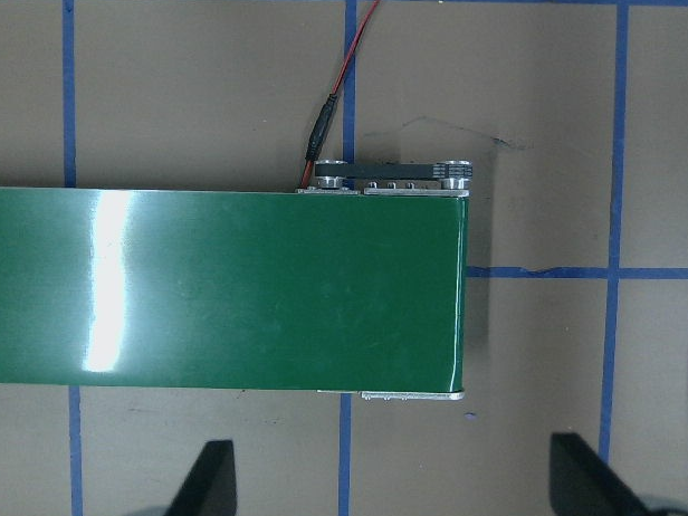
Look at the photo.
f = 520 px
Could you check if the spot at pixel (575, 68) is closer to the camera than 80 centimeters? Reply YES or NO. YES
Compare the depth of the spot at pixel (207, 502) and the spot at pixel (251, 256); which is closer to the camera? the spot at pixel (207, 502)
What's the camera's distance to the spot at pixel (174, 337)? ~40.0 centimeters
How far is the spot at pixel (651, 391) from me, looking through this camera? ~46.7 centimeters
Say the depth of the spot at pixel (53, 179). ~45.2 centimeters
